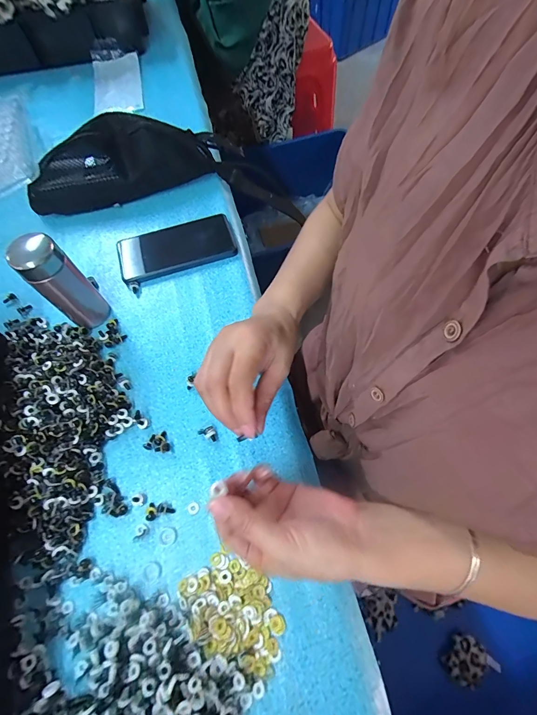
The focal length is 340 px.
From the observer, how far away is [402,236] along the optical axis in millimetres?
222

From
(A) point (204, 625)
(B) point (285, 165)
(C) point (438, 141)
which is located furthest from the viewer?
(B) point (285, 165)

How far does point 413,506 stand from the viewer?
272mm

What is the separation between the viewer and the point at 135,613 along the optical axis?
0.312 metres

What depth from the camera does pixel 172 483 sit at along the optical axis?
0.366 metres

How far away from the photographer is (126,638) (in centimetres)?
30.4

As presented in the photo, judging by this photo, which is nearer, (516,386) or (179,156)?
(516,386)

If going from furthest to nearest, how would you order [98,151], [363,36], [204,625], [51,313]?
[363,36] > [98,151] > [51,313] > [204,625]

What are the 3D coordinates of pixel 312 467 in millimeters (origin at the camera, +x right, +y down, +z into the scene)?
(49, 122, 372)

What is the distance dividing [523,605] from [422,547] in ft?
0.301

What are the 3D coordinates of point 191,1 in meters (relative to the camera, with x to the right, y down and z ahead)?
(-0.256, -1.184, 1.114)

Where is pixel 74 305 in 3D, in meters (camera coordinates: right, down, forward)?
(-0.234, -0.063, 0.405)

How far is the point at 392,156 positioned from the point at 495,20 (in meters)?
0.085

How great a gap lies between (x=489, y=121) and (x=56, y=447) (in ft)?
1.476

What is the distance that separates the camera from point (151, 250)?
1.592ft

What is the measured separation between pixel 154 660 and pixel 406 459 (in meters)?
0.282

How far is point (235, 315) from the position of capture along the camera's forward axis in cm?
44.8

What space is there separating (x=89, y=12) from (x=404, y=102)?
796 mm

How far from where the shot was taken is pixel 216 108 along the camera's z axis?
130.2cm

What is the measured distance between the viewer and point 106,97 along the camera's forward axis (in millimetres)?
673

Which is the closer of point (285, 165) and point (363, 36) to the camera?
point (285, 165)

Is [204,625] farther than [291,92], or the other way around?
[291,92]

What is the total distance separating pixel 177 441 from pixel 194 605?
0.157 meters
